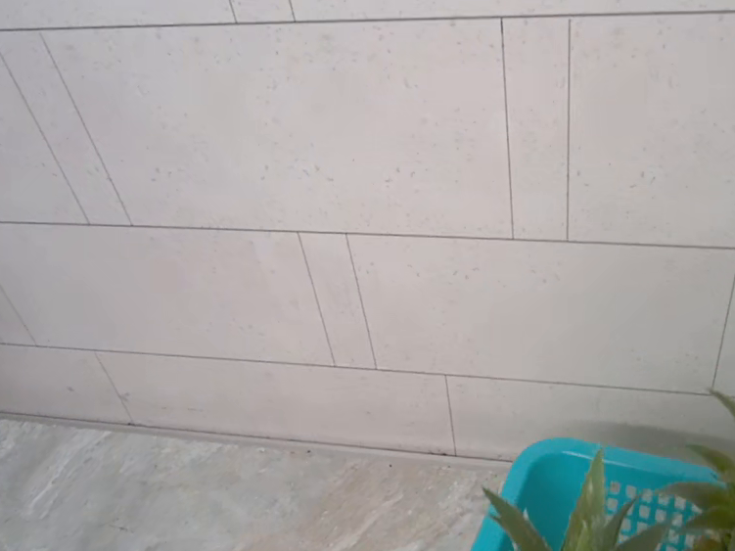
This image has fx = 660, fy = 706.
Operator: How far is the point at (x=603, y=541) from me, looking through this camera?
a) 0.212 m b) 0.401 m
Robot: a
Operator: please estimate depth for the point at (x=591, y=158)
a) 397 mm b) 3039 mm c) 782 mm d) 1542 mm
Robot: a
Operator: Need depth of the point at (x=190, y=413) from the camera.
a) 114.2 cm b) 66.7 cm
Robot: b
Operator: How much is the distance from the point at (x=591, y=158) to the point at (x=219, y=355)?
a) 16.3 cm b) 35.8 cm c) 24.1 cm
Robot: b
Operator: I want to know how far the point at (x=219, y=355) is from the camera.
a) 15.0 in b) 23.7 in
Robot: b
